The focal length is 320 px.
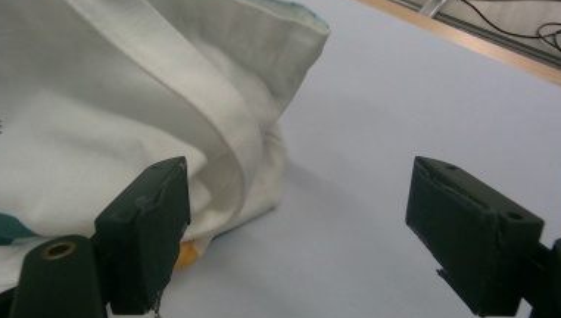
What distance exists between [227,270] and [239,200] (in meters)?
0.06

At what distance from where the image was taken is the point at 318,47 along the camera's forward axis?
0.534ft

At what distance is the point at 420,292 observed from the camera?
0.20 m

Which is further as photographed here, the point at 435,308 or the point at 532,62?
the point at 532,62

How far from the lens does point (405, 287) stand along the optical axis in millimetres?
195

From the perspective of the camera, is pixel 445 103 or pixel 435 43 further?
pixel 435 43

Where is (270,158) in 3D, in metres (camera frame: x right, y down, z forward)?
(-0.007, 0.000, 0.211)

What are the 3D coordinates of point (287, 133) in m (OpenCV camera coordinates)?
(0.006, -0.020, 0.249)

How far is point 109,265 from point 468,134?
278mm

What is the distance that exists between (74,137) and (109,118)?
2.1 centimetres

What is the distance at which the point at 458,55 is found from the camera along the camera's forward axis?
1.052 feet

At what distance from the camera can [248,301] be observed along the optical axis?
0.18m

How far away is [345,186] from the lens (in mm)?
228

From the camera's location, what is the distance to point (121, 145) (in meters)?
0.15

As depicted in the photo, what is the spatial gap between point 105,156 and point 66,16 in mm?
71

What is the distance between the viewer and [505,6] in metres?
1.50

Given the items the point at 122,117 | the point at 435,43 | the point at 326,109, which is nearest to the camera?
the point at 122,117

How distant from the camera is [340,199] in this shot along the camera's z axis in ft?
0.73

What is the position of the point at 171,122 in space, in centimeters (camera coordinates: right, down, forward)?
(-5.2, -1.7, 15.2)

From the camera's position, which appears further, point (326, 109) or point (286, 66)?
point (326, 109)

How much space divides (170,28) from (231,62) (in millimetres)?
44

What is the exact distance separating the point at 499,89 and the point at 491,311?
292 mm

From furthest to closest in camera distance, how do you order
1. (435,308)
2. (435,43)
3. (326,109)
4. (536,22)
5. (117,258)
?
1. (536,22)
2. (435,43)
3. (326,109)
4. (435,308)
5. (117,258)
